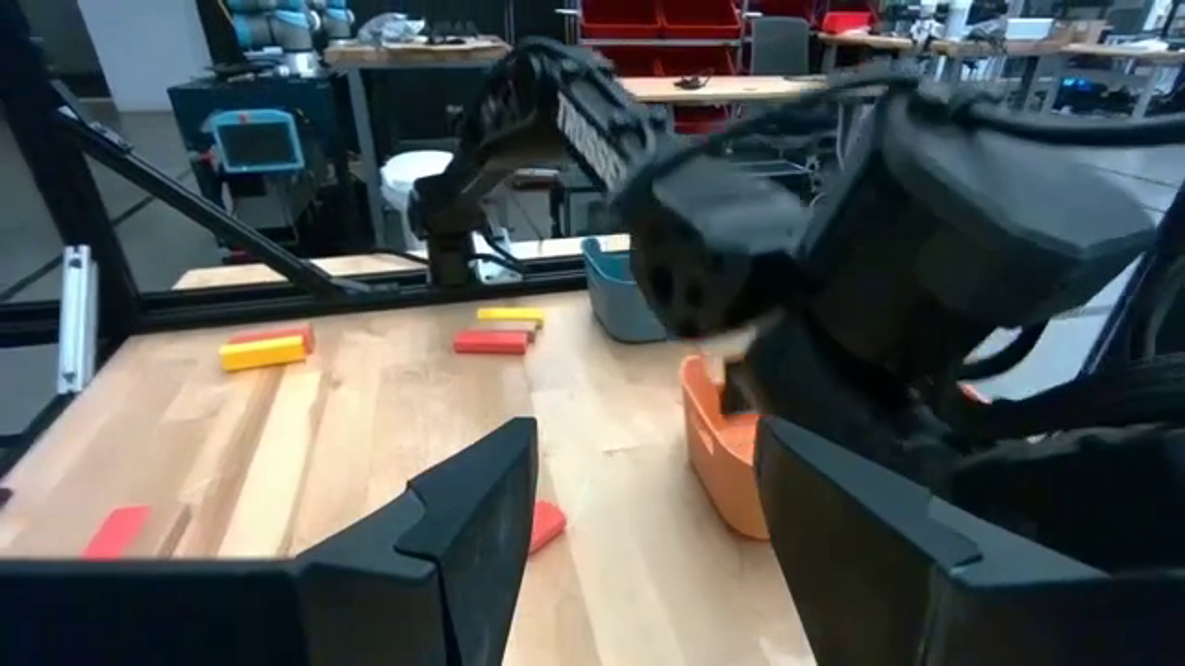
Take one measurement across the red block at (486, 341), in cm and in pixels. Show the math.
True size ≈ 7.8 cm
Opposite edges: (454, 340), (528, 343)
Apparent size = √((528 − 454)² + (343 − 340)²) = 74 px
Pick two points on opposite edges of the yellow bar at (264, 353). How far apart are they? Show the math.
True size ≈ 7.8 cm
Opposite edges: (221, 359), (303, 348)
Apparent size = √((303 − 221)² + (359 − 348)²) = 83 px
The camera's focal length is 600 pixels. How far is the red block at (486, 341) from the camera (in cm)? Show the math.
Distance from the camera = focal length × true size ÷ apparent size = 600 × 7.8 ÷ 74 = 63.2 cm
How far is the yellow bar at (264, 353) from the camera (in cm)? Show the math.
Distance from the camera = focal length × true size ÷ apparent size = 600 × 7.8 ÷ 83 = 56.4 cm
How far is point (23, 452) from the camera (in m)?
0.483
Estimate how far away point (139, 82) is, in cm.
475.3
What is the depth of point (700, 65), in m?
3.787
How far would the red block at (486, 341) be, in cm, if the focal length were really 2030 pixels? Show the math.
Distance from the camera = focal length × true size ÷ apparent size = 2030 × 7.8 ÷ 74 = 214.0 cm
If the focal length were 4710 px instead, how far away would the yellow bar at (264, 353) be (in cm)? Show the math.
Distance from the camera = focal length × true size ÷ apparent size = 4710 × 7.8 ÷ 83 = 442.6 cm
